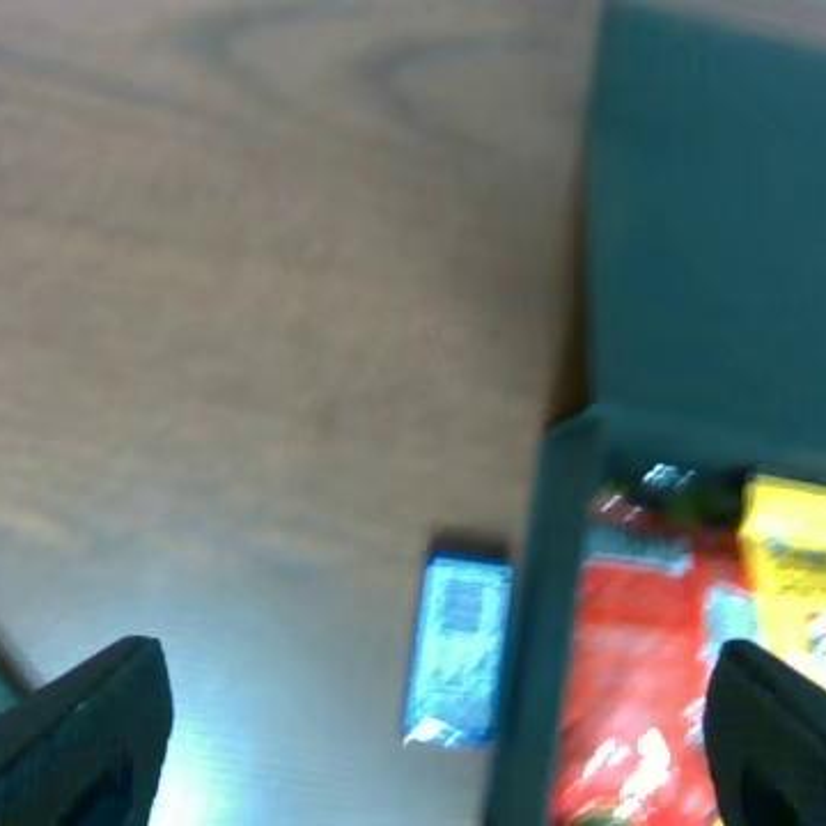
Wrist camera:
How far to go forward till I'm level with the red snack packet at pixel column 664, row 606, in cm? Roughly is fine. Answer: About 17 centimetres
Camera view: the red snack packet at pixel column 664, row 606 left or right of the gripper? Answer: Right
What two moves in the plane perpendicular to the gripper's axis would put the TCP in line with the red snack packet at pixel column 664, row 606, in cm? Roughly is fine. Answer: 9 centimetres right, 13 centimetres down
